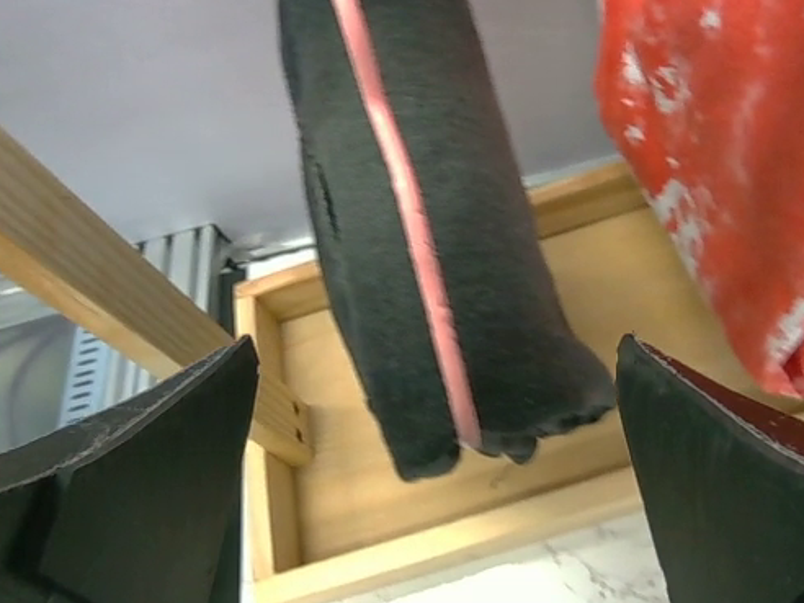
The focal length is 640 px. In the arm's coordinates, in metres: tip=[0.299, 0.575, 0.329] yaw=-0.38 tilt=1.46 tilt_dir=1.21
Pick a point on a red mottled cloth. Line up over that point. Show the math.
Red mottled cloth: at (781, 79)
Going straight down, the gripper lands at: (524, 573)
Gap right in the image ≈ 0.122 m
Gap up in the image ≈ 0.123 m
Image right, in the arm's axes = (cos(yaw), sin(yaw)) = (cos(-0.38), sin(-0.38)) = (0.929, -0.371)
Image up, in the arm's axes = (-sin(yaw), cos(yaw)) = (0.371, 0.929)
Move = gap right × image right + gap up × image up = 0.122 × (0.929, -0.371) + 0.123 × (0.371, 0.929) = (0.159, 0.069) m
Target = tip + move = (0.299, 0.575) + (0.159, 0.069) = (0.458, 0.644) m
Length of the move = √(0.159² + 0.069²) = 0.173 m
Already lined up (within 0.02 m)? 0.173 ≥ 0.02, so no
